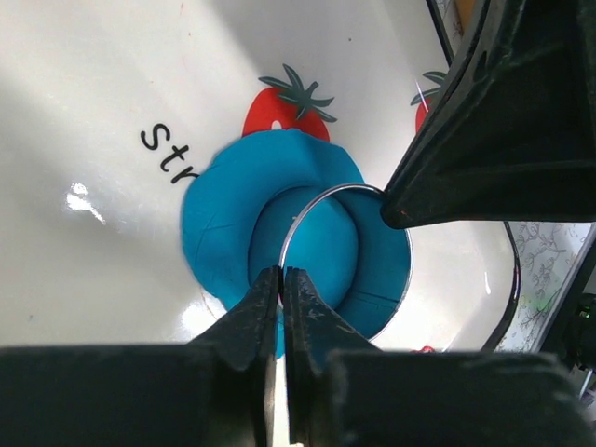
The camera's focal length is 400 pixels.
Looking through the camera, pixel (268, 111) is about 17.7 cm away.
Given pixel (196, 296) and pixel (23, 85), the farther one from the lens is pixel (196, 296).
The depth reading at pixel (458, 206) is 15.5 cm.
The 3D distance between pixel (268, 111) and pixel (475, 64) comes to 8.7 cm.
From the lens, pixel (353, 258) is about 20.2 cm away.
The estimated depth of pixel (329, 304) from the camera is 19.8 cm.
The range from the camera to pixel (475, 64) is 12.0 cm.
